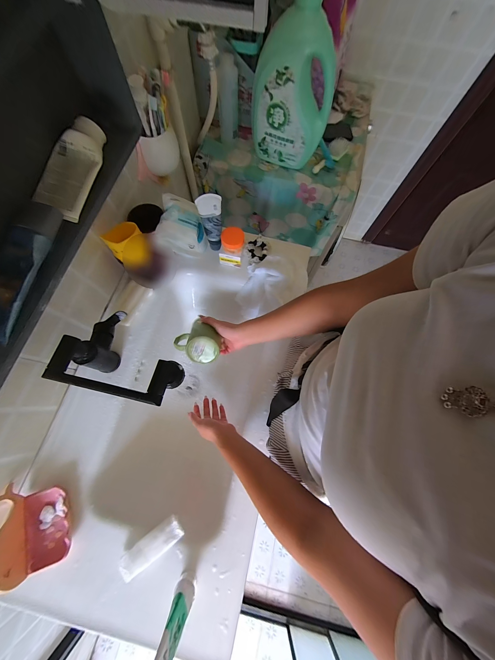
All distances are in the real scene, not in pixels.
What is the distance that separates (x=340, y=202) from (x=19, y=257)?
848mm

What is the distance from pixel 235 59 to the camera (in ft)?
2.184

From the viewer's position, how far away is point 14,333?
300 mm

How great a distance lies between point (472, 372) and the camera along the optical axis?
0.497ft

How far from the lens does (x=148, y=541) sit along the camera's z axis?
1.433 ft

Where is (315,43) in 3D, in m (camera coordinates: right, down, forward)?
(0.154, -0.650, 0.524)

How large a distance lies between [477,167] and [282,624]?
234.0 centimetres

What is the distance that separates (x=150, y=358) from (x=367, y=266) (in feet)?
5.099

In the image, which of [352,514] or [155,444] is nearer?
[352,514]

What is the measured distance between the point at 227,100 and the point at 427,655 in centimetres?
108.8

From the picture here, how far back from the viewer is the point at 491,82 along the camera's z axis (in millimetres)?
843

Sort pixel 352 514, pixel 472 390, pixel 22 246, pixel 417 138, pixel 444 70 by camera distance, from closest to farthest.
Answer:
pixel 472 390 < pixel 352 514 < pixel 22 246 < pixel 444 70 < pixel 417 138

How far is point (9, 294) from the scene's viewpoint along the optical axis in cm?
30.0

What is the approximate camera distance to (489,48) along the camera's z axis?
30.81 inches

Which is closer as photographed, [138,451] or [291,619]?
[138,451]

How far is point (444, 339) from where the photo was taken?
0.547ft

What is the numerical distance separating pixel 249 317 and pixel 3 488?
608mm

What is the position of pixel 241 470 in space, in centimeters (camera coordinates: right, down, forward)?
(-1.1, 23.8, 39.1)

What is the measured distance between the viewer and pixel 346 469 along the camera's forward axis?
194mm

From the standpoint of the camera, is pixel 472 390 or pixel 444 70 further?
pixel 444 70

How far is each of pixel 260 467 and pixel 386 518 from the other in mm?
262

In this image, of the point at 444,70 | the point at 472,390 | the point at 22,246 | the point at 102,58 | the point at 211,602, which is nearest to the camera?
the point at 472,390

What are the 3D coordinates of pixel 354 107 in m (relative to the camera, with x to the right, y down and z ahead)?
(0.402, -0.834, 0.869)
